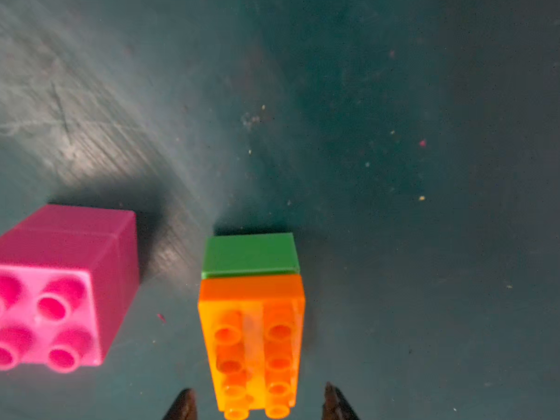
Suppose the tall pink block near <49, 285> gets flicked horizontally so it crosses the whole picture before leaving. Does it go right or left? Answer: Right.
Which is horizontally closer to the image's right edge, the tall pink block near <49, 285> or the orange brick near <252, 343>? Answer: The orange brick.
